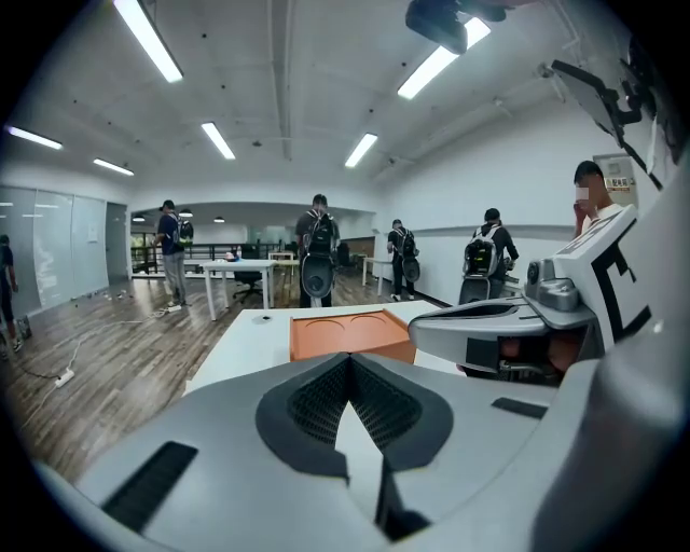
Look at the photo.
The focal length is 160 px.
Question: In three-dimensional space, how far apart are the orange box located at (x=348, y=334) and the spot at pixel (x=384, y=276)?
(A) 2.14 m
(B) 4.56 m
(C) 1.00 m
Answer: B

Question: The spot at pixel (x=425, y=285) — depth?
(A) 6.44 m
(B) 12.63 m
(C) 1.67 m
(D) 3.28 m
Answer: D

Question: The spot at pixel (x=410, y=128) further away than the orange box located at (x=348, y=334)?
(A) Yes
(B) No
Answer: A

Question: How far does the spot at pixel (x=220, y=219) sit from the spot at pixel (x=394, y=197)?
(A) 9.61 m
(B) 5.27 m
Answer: B

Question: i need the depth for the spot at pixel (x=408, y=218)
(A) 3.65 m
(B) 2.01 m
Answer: A

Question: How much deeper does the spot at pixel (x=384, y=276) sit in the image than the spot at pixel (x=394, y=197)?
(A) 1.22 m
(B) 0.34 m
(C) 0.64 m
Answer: C

